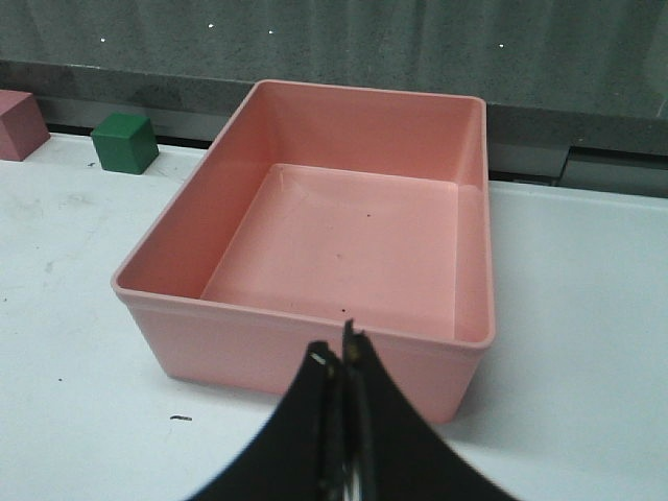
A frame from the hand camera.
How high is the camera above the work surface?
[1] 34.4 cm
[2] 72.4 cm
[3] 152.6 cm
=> [1] 34.4 cm
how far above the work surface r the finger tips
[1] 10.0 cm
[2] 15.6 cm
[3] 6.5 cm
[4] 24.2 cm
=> [4] 24.2 cm
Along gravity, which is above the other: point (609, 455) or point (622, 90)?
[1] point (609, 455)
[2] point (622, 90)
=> [2] point (622, 90)
